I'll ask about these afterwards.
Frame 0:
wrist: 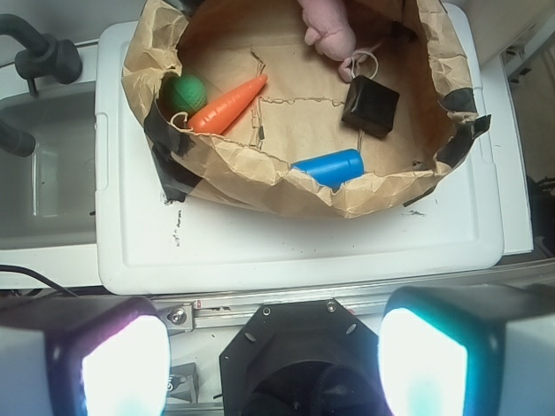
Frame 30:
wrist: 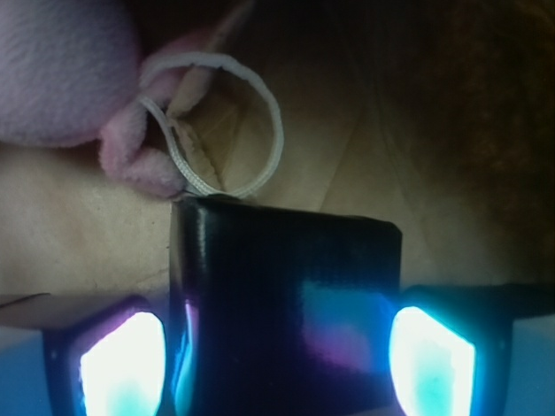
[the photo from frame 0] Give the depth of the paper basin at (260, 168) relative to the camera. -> 176 millimetres
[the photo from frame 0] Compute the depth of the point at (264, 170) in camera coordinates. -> 176 millimetres
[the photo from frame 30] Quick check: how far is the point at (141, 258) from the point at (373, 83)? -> 78 millimetres
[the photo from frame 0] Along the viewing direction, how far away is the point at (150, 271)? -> 288 millimetres
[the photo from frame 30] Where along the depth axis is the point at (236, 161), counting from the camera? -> 76 millimetres
